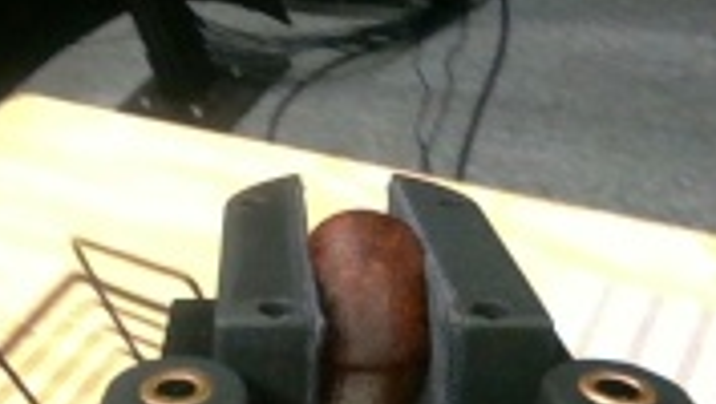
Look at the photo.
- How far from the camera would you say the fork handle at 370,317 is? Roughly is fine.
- The camera is 9 centimetres from the fork handle at 370,317.
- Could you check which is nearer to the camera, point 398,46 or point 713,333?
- Point 713,333.
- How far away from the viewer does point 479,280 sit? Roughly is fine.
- Close to 8 centimetres.
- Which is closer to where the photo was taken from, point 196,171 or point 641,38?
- Point 196,171 is closer to the camera.
